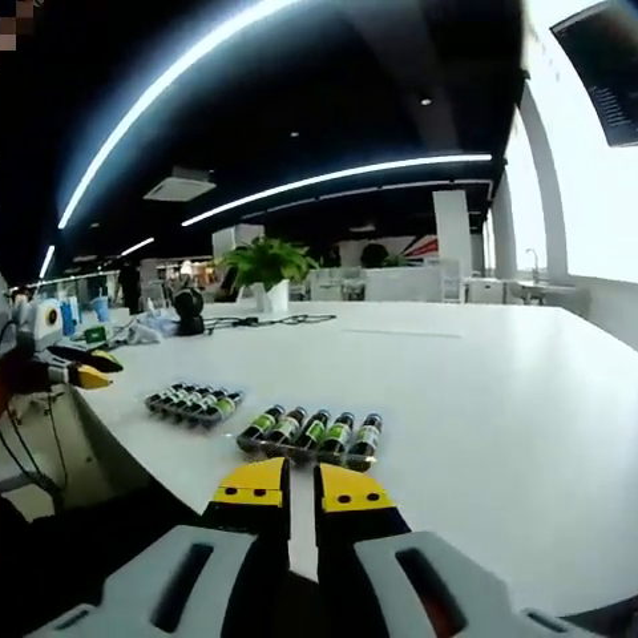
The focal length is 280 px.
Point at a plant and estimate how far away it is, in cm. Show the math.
Pixel: (267, 259)
Endpoints: (261, 237), (274, 285)
Size in pixels = sqrt((274 - 261)**2 + (285 - 237)**2) = 50 px
True size ~ 20.1 cm
Distance = focal length * true size / size in pixels = 280 * 20.1 / 50 = 112.6 cm
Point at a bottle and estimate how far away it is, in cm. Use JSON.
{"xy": [267, 419], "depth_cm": 25.3}
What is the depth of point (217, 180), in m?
4.073
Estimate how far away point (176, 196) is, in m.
4.054
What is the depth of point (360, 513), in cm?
6.8
